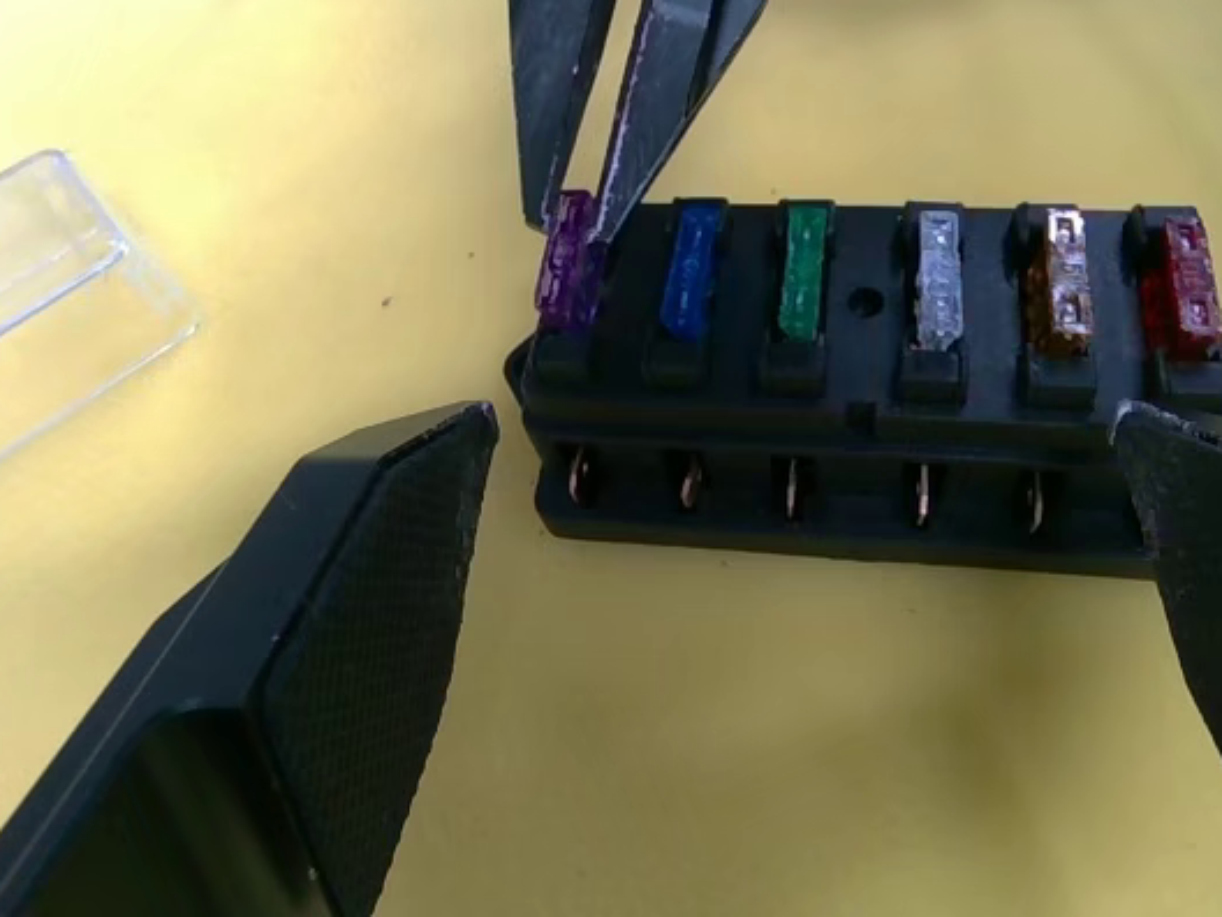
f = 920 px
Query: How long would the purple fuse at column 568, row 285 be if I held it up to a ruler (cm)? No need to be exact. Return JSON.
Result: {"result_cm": 2}
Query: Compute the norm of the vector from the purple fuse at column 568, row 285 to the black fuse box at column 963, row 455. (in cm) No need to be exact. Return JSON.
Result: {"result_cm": 5}
